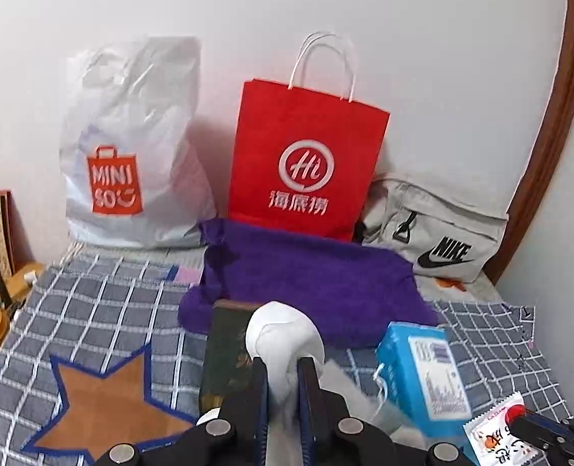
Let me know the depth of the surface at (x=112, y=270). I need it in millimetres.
405
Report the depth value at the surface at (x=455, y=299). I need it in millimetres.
546
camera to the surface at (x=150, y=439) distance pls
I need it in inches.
9
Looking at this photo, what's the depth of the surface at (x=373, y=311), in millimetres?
451
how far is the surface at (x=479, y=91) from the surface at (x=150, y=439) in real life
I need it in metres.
0.83
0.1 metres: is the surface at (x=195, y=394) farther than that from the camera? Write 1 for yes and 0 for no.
1
